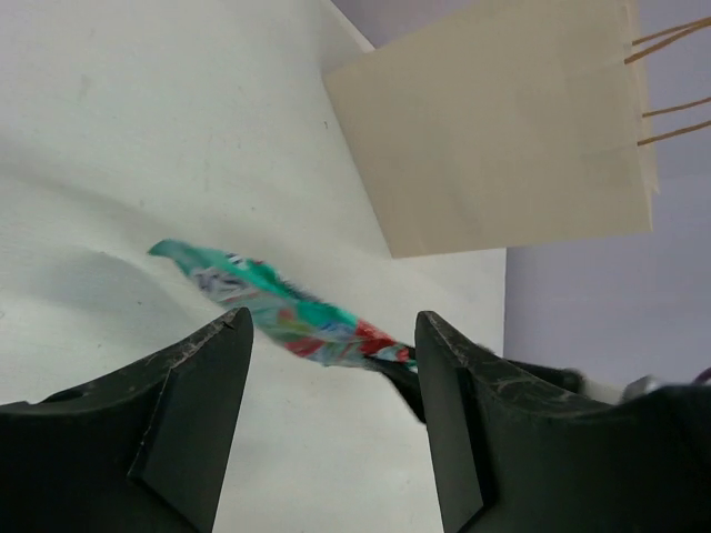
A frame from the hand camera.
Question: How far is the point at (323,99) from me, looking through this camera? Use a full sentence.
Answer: From where the picture was taken, the point at (323,99) is about 0.536m away.

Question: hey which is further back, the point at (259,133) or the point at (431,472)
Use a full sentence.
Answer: Comparing the point at (259,133) with the point at (431,472), the object at greater depth is the point at (431,472).

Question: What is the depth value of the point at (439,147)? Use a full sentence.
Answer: The range from the camera to the point at (439,147) is 0.497m.

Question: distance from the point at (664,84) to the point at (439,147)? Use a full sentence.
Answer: As the crow flies, the point at (664,84) to the point at (439,147) is 0.416m.

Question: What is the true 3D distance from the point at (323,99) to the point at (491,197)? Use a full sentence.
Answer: Going straight from the point at (323,99) to the point at (491,197) covers 0.235m.

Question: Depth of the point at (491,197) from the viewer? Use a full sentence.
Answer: The point at (491,197) lies at roughly 0.494m from the camera.

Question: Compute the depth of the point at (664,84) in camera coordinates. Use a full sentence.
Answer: The image puts the point at (664,84) at a depth of 0.640m.

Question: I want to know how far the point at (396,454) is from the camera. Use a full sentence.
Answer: From where the picture was taken, the point at (396,454) is about 0.592m away.

